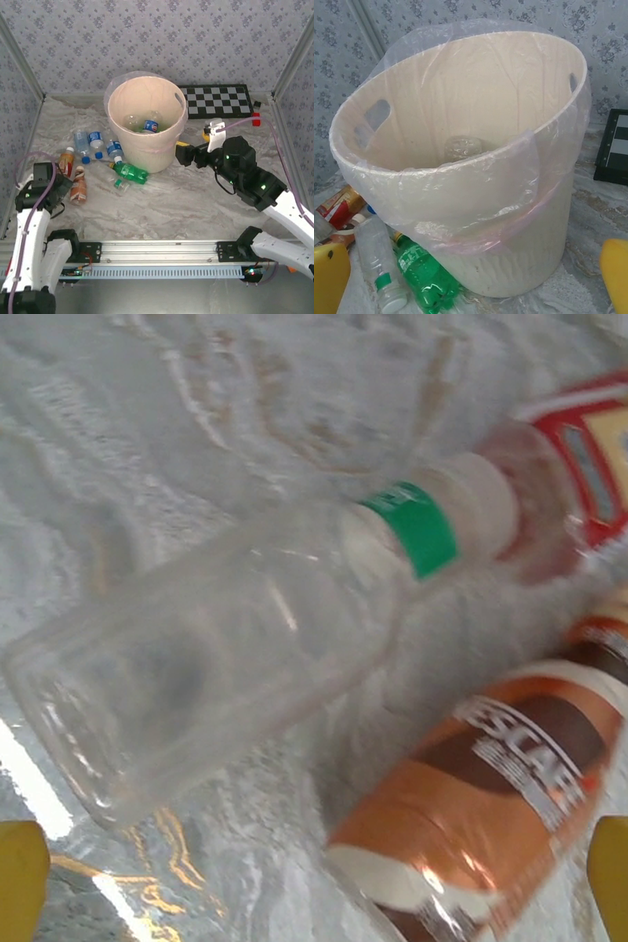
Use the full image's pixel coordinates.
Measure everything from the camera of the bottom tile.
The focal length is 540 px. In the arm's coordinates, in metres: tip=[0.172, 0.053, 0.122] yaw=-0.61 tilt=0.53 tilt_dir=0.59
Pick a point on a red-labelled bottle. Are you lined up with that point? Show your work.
Red-labelled bottle: pixel (612, 431)
Spot straight below the gripper: (252, 754)
Error right in the picture ≈ 0.104 m
Error up in the picture ≈ 0.103 m
Picture right, in the arm's axes = (cos(yaw), sin(yaw)) = (cos(-0.61), sin(-0.61)) = (0.820, -0.573)
Picture up, in the arm's axes = (-sin(yaw), cos(yaw)) = (0.573, 0.820)
Move = error right × picture right + error up × picture up = 0.104 × (0.820, -0.573) + 0.103 × (0.573, 0.820) = (0.144, 0.025) m
Target = tip + move = (0.172, 0.053) + (0.144, 0.025) = (0.316, 0.078) m
Length of the move = √(0.144² + 0.025²) = 0.146 m
Lined up (within 0.02 m)? 0.146 ≥ 0.02, so no
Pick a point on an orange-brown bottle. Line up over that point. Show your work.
Orange-brown bottle: pixel (501, 790)
Spot straight below the gripper: (252, 754)
Error right in the picture ≈ 0.068 m
Error up in the picture ≈ -0.005 m
Picture right, in the arm's axes = (cos(yaw), sin(yaw)) = (cos(-0.61), sin(-0.61)) = (0.820, -0.573)
Picture up, in the arm's axes = (-sin(yaw), cos(yaw)) = (0.573, 0.820)
Move = error right × picture right + error up × picture up = 0.068 × (0.820, -0.573) + (-0.005) × (0.573, 0.820) = (0.053, -0.043) m
Target = tip + move = (0.172, 0.053) + (0.053, -0.043) = (0.225, 0.010) m
Length of the move = √(0.053² + (-0.043)²) = 0.068 m
Lined up to begin with (within 0.02 m)? 0.068 ≥ 0.02, so no
